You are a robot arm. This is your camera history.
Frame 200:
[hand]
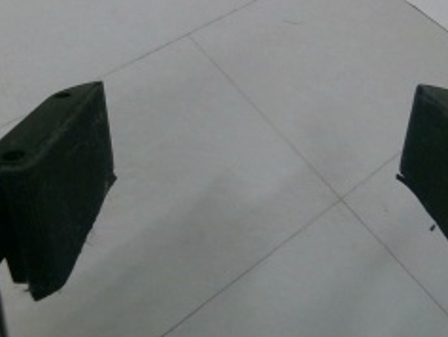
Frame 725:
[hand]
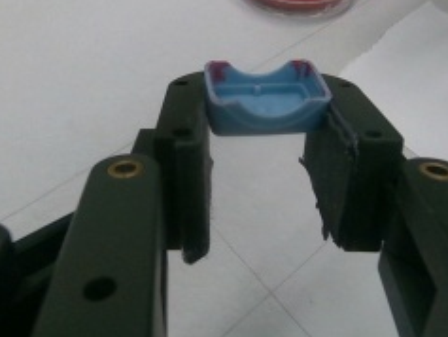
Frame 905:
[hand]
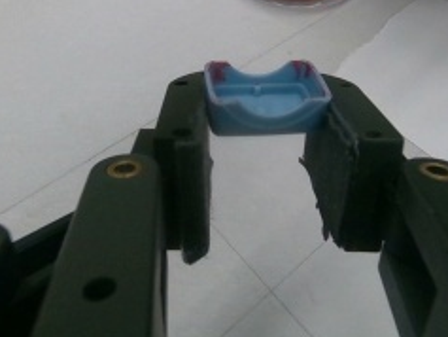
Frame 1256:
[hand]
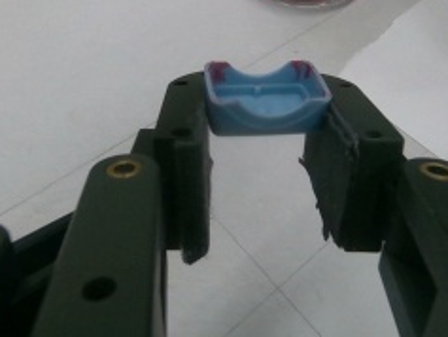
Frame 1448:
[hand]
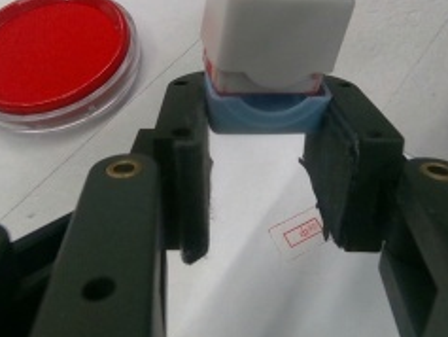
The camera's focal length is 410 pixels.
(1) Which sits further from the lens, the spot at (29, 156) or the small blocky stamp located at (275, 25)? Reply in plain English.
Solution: Of the pair the small blocky stamp located at (275, 25) and the spot at (29, 156), the one farther out is the spot at (29, 156).
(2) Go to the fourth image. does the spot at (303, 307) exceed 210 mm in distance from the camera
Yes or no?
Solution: No.
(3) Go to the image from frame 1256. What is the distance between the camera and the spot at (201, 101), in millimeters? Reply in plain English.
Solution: The camera is separated from the spot at (201, 101) by 95 mm.
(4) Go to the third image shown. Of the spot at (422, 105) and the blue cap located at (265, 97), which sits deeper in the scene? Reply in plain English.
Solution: Of the two, the spot at (422, 105) and the blue cap located at (265, 97), the farther is the spot at (422, 105).
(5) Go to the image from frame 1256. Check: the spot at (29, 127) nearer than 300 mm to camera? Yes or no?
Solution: Yes.
